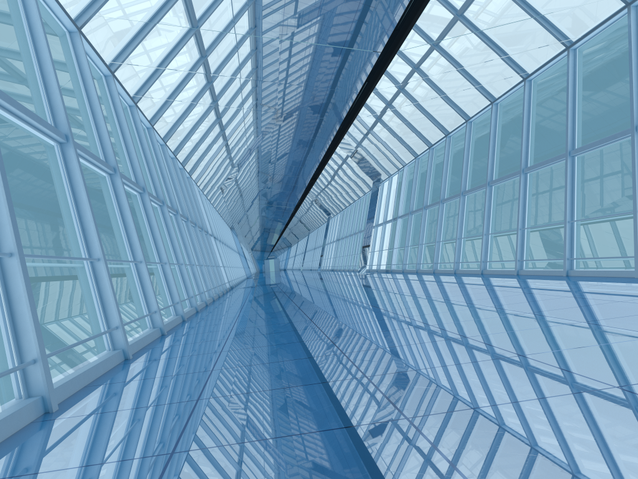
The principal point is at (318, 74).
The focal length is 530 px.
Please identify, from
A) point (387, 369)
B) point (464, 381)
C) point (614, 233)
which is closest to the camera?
point (464, 381)

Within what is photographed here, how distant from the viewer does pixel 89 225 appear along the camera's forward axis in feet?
17.8

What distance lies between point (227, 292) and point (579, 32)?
48.5 feet

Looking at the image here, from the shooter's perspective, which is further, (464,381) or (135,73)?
(135,73)

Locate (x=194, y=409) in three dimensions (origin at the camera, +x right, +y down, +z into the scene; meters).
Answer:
(-0.68, 1.83, 2.88)

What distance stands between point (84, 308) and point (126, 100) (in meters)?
12.7

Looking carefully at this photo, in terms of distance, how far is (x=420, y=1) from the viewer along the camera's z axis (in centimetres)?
678

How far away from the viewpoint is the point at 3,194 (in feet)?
11.6

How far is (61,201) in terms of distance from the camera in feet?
80.2

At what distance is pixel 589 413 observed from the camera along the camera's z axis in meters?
2.14

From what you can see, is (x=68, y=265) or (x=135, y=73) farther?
(x=68, y=265)

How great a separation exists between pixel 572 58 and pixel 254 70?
6854 mm

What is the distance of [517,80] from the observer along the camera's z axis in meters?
13.0

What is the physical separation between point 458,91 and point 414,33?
5.13 m

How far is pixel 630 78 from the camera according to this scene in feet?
29.5

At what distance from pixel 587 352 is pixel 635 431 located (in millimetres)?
1494

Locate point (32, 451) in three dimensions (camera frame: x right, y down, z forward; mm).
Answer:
(-1325, 1736, 2436)

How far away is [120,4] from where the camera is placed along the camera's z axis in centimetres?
724

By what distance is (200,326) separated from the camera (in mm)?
7527

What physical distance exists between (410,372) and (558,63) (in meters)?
43.8

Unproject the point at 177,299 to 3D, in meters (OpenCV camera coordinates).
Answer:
(-2.38, 3.78, 8.90)

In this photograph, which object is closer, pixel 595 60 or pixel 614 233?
pixel 614 233

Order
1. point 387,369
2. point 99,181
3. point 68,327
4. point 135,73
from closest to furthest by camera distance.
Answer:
point 387,369
point 135,73
point 68,327
point 99,181
